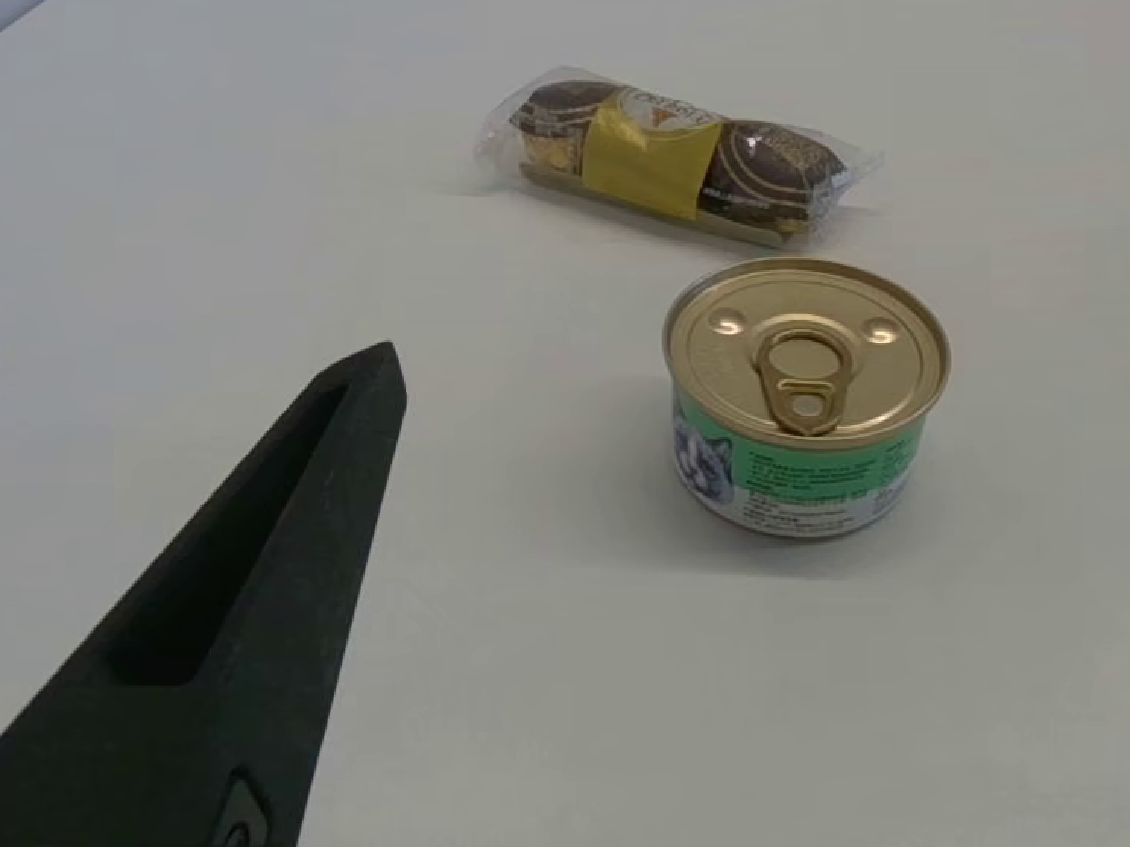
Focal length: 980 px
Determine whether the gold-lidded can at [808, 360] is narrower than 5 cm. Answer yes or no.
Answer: No
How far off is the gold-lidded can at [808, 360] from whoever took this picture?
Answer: It's 0.255 m away.
